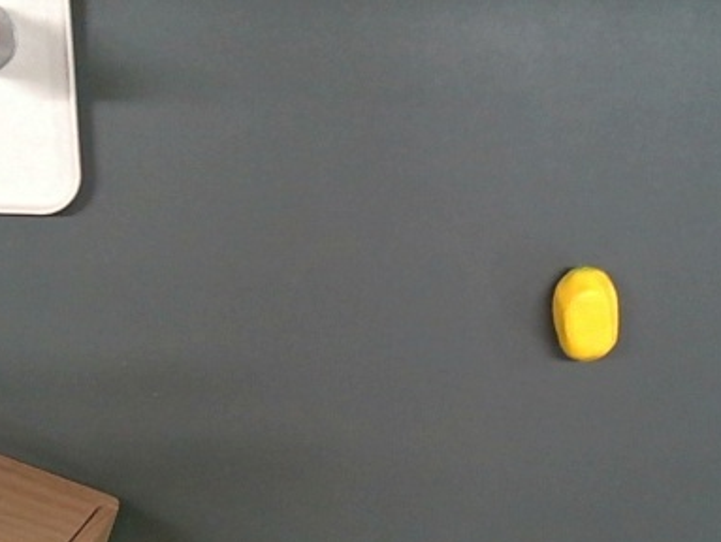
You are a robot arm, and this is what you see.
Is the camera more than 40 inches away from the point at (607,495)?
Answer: No.
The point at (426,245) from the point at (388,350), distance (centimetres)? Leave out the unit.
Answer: 9.9
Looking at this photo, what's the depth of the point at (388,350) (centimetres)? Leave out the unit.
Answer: 63.7
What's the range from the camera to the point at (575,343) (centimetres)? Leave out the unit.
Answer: 59.1
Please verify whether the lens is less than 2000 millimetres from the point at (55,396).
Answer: Yes.
